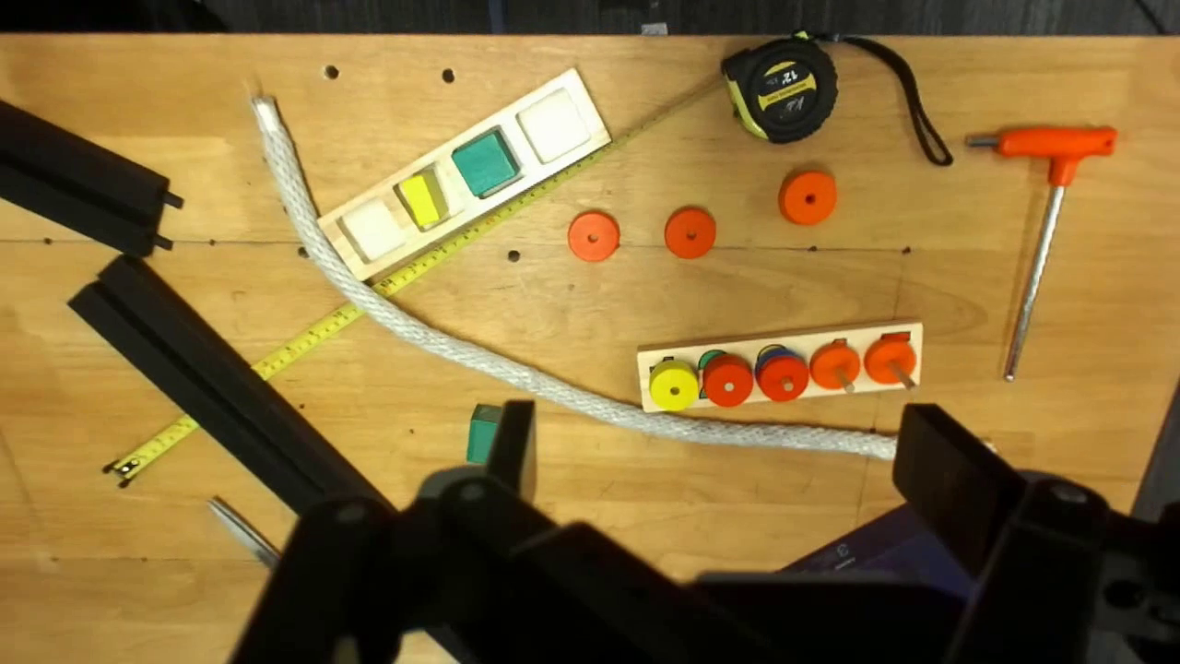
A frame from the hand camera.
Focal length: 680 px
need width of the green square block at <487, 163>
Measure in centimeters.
approximately 3.8 cm
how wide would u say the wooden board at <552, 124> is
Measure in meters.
approximately 0.054 m
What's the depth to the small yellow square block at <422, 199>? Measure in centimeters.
approximately 46.6 cm
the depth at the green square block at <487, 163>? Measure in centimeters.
approximately 45.8 cm
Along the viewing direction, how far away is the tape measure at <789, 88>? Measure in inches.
approximately 16.6 in
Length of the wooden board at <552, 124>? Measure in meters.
approximately 0.212 m
